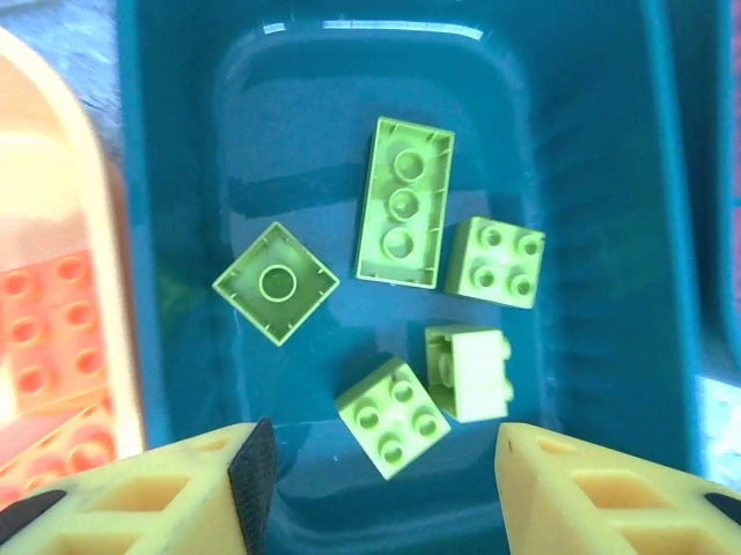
Input: State whether the lime green rectangular plastic brick at x=412, y=155 lies to the right or left of the lime green square plastic brick at x=276, y=283 as seen in the image.
Options: right | left
Output: right
Input: In terms of width, is the lime green square plastic brick at x=276, y=283 larger than 0.6 in?
Options: No | Yes
Output: Yes
Input: The lime green rectangular plastic brick at x=412, y=155 remains still. In the picture, must the lime green square plastic brick at x=276, y=283 travel down or up to get to it?
Options: down | up
Output: up
Input: Would the lime green rectangular plastic brick at x=412, y=155 be too wide to fit between fingers spread 2 in apart?
Options: Yes | No
Output: No
